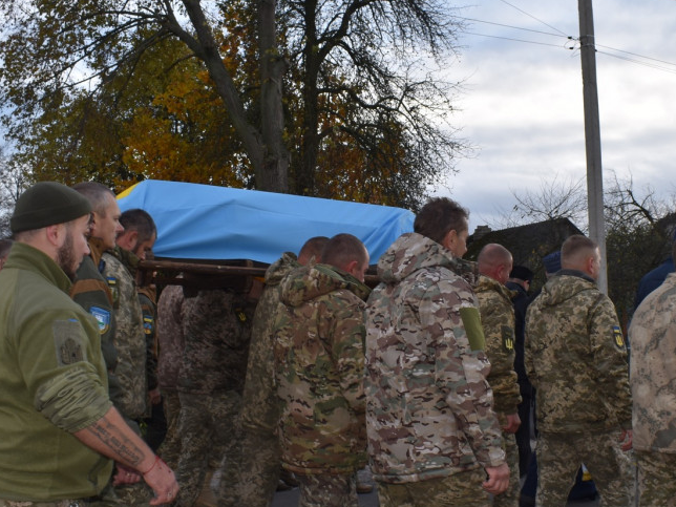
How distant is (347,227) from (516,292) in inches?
70.9

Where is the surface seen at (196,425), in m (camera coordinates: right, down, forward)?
(-1.03, 1.27, 6.57)

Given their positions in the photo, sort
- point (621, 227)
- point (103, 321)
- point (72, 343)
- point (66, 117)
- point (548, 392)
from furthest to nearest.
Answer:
point (621, 227) > point (66, 117) > point (548, 392) > point (103, 321) > point (72, 343)

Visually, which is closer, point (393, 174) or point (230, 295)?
point (230, 295)

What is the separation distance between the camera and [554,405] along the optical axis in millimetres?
5047

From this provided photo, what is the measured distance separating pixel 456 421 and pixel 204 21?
16.2m

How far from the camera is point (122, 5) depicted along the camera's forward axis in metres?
18.5

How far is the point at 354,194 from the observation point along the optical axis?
21.2 meters

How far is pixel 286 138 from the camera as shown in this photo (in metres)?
18.7

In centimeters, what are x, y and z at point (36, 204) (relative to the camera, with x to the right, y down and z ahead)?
(-100, -16, 304)

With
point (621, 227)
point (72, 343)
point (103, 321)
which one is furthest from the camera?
point (621, 227)

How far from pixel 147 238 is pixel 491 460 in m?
2.79

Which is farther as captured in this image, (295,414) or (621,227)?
(621,227)

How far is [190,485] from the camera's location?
648cm

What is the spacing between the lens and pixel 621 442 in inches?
196

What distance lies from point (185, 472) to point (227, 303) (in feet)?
4.17

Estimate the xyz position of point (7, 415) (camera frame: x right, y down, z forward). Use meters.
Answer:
(-1.02, 0.50, 2.82)

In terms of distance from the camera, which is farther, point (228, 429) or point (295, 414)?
point (228, 429)

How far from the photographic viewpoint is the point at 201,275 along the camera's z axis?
6.51 meters

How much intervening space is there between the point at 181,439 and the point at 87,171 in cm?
1785

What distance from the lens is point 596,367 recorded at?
4951 millimetres

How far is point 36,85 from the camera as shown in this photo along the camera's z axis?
17.7 meters

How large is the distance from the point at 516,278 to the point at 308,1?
47.6ft
